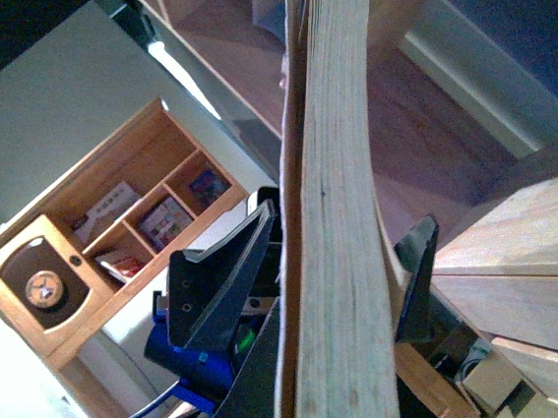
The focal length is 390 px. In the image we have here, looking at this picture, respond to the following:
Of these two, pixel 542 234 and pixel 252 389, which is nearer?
pixel 252 389

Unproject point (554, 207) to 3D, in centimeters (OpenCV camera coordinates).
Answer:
(31.5, -0.2, 45.2)

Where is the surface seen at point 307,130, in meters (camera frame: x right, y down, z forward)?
(0.005, -0.015, 0.077)

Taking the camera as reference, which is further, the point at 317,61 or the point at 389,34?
the point at 389,34

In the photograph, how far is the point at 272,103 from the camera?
2.409 feet

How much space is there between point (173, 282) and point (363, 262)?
19.2cm

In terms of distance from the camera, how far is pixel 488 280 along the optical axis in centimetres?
49.2

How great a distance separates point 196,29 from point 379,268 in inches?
32.30

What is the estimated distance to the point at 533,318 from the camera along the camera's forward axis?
18.54 inches

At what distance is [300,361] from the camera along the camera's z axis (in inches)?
2.38

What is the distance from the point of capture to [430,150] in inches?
28.25

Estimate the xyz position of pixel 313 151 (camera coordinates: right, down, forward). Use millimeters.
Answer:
(6, -11, 75)

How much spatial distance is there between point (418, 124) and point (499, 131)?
16.7 centimetres

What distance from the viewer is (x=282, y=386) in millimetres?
66

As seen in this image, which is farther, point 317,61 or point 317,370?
point 317,61

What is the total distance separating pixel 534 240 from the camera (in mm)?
423

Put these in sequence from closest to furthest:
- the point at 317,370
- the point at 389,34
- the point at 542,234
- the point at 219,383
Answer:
the point at 317,370
the point at 219,383
the point at 542,234
the point at 389,34

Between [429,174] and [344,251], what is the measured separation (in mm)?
695

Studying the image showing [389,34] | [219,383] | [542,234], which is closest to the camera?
[219,383]

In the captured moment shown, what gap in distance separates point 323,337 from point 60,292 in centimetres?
191.2

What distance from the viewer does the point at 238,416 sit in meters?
0.06

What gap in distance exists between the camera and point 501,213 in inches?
22.34

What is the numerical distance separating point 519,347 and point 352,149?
65.1 centimetres
